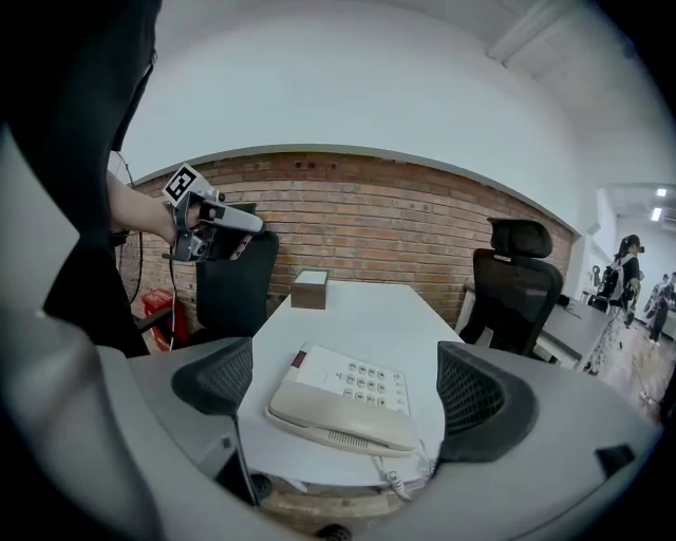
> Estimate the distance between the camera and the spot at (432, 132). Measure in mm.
Estimated at 617 millimetres.
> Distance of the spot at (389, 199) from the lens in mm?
I'd estimate 828 millimetres.
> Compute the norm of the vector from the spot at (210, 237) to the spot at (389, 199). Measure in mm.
They're about 840 millimetres apart.
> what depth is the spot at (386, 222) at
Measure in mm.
Its depth is about 856 millimetres.
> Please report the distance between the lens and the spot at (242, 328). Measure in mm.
Roughly 771 millimetres.
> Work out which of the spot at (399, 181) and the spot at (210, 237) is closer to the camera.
Pretty sure it's the spot at (210, 237).
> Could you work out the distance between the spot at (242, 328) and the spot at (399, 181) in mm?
Roughly 1194 millimetres in a straight line.
